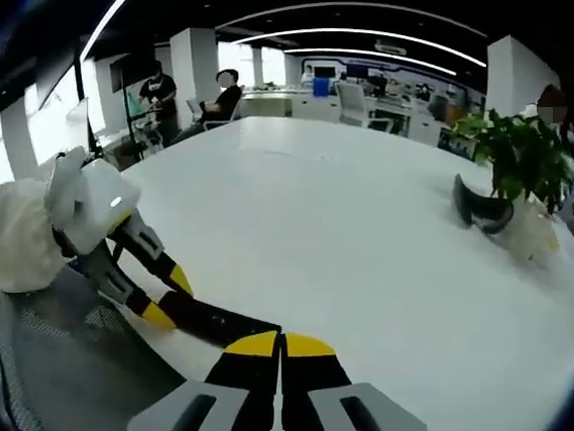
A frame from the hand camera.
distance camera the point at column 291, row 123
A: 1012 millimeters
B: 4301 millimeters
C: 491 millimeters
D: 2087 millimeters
A
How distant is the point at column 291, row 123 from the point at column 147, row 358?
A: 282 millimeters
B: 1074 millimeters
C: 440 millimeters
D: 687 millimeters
B
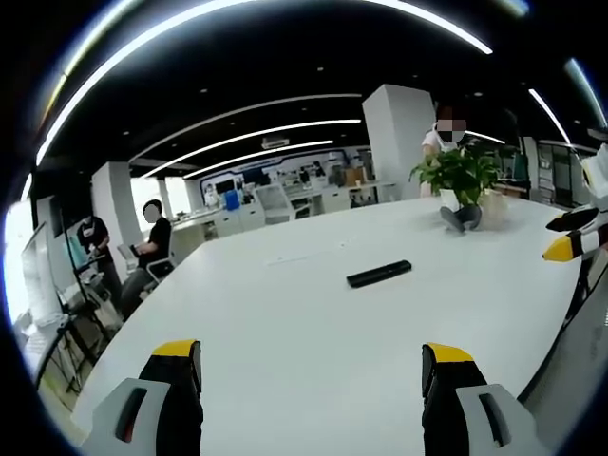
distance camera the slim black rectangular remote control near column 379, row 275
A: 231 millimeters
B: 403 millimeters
B
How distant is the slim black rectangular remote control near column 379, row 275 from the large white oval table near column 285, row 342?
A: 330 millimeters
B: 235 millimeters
B
